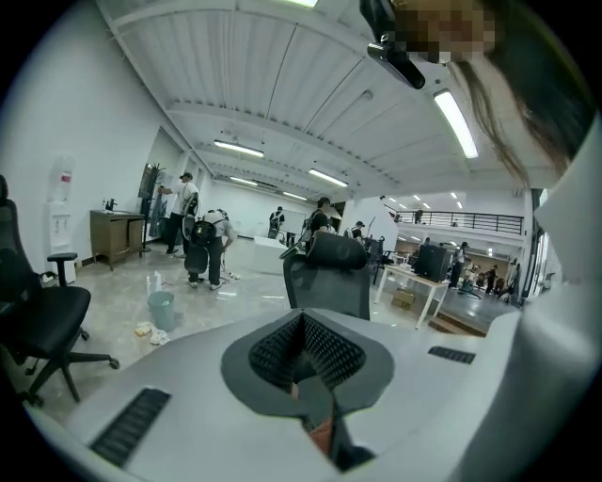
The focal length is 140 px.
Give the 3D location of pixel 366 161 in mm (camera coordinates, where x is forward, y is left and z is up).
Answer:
(2923, -1528, 1842)

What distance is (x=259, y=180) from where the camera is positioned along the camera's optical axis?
5002 millimetres

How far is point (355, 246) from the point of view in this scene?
0.729 meters

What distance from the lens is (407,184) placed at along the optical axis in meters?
3.148

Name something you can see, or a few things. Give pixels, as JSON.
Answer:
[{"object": "bucket", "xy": [161, 310]}]

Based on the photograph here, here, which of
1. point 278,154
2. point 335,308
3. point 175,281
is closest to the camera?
point 335,308

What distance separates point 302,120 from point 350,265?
2642mm

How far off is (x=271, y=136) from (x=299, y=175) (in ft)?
6.022

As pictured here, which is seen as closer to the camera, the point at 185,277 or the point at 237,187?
the point at 185,277

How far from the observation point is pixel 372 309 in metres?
2.158

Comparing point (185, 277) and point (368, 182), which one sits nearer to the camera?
point (185, 277)

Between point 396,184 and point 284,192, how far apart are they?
3.911 m

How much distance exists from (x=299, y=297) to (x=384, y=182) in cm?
389.4

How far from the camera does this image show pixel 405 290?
2.553 m

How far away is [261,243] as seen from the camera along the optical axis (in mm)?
3071

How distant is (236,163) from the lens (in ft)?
14.167

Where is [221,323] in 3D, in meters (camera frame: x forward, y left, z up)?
(1.173, 0.778, -0.818)

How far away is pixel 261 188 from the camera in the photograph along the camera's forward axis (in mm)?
5179
